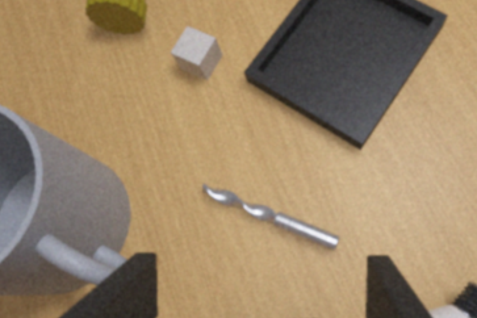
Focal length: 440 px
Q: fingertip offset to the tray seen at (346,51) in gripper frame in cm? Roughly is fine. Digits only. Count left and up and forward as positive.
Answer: [-5, 10, 15]
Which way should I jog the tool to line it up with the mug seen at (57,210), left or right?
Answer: left
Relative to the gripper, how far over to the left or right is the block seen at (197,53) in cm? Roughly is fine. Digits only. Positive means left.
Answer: 5
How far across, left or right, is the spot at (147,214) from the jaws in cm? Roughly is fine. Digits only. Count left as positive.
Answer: 8
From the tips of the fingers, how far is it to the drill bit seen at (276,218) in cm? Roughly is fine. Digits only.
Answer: 11
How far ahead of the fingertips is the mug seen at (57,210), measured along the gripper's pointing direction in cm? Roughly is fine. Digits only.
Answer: 5
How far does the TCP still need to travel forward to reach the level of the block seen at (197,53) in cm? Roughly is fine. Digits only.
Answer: 14
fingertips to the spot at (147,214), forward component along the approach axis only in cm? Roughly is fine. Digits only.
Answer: 13
